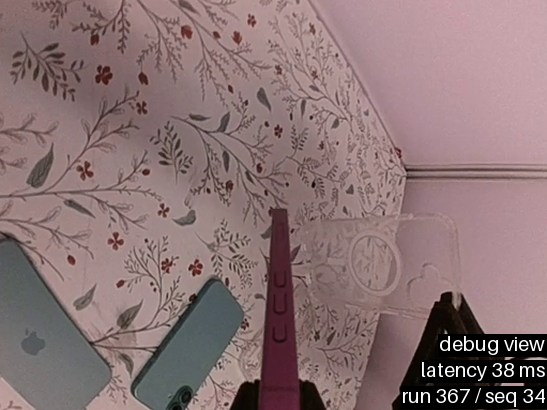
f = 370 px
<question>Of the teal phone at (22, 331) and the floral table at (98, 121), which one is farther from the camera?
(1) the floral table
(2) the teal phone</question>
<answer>1</answer>
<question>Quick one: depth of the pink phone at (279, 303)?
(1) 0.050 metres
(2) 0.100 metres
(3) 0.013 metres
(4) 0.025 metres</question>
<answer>2</answer>
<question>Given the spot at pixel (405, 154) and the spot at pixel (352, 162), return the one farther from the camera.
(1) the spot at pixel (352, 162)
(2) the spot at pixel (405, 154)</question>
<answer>2</answer>
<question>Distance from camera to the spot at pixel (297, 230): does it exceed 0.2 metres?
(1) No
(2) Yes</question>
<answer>2</answer>
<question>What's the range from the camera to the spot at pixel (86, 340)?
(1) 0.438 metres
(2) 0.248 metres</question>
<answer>2</answer>
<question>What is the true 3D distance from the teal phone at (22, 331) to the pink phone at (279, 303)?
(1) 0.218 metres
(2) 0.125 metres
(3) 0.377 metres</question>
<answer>1</answer>
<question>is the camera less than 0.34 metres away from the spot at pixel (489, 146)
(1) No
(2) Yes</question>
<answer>1</answer>
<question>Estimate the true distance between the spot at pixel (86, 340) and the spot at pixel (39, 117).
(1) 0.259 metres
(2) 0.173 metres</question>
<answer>2</answer>
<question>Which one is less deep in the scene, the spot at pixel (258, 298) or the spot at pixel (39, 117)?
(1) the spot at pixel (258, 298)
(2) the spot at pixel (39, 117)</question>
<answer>2</answer>
